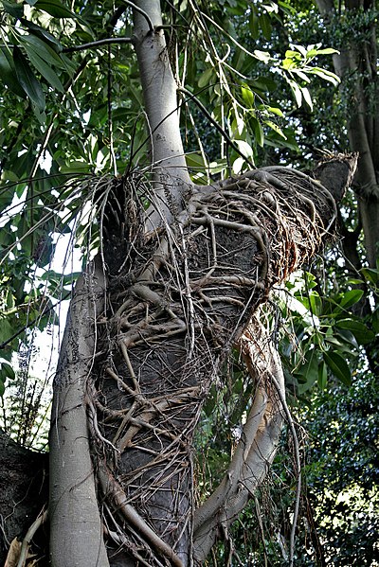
Query: distance from camera to the glossy leaf at (45, 70)? Tell me briefly.
Result: Approximately 12.7 feet.
Query: Give me the range from the camera to the green leaf at (28, 79). Answer in a sentence.
Result: It's about 12.9 feet away.
Query: Need to know the nearer one: point (160, 60) or point (141, 277). Tell me briefly.
Result: Point (141, 277), it seems.
